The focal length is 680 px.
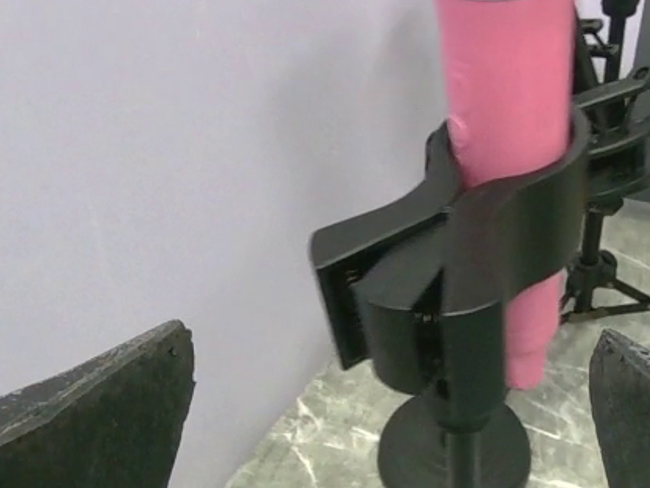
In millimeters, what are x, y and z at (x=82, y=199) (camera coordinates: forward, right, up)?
(362, -122, 22)

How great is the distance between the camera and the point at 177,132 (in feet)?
1.320

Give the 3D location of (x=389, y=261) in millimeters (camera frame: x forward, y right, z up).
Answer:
(164, 16, -4)

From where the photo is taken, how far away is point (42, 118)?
0.335 m

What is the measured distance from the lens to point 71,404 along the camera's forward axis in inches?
4.03

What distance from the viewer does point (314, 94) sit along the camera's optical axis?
0.495 meters

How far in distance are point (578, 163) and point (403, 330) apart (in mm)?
73

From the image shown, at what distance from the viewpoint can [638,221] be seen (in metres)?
0.649

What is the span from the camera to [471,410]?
0.166 meters

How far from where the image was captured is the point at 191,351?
0.154 meters

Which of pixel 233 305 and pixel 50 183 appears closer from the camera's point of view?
pixel 50 183

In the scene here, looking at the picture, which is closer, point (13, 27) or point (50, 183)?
point (13, 27)

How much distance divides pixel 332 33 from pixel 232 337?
0.745ft

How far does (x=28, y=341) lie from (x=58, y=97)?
0.121 m

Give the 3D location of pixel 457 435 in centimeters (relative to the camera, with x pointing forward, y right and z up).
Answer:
(22.3, 4.5, -6.5)

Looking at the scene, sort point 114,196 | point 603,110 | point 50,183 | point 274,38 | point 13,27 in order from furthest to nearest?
point 274,38 → point 114,196 → point 50,183 → point 13,27 → point 603,110

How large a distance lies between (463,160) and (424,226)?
2.7cm

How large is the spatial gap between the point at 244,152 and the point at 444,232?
30.4 centimetres

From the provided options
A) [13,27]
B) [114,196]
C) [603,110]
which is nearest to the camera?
[603,110]

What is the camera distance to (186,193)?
0.419 meters

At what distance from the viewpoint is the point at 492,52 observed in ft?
0.517

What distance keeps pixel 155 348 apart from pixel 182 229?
296 millimetres

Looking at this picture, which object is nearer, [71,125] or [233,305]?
[71,125]
